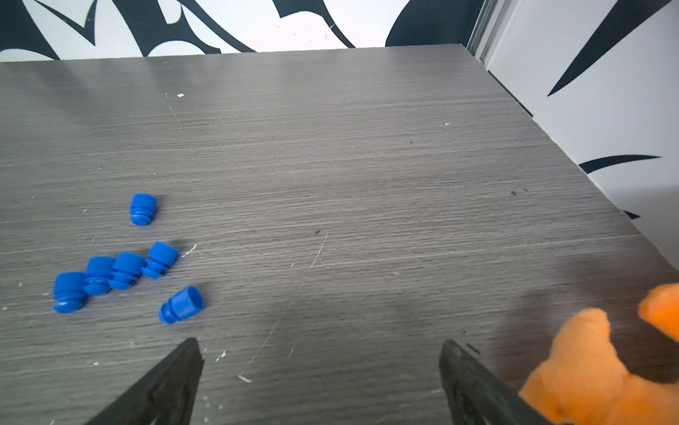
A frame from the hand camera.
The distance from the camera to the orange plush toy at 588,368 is 9.4 cm.
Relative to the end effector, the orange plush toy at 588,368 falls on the right.
